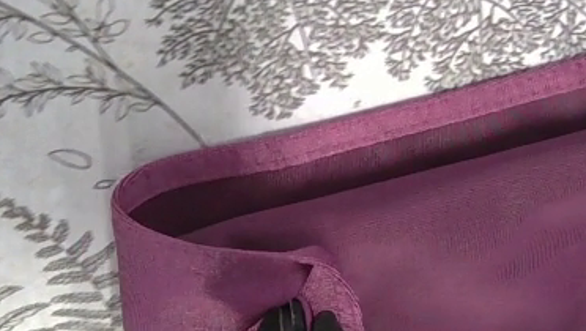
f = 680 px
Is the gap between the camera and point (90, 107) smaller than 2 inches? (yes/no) no
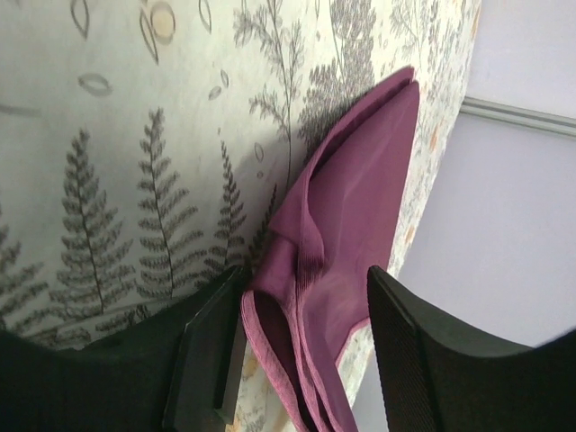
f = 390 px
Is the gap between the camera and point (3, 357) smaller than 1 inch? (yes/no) no
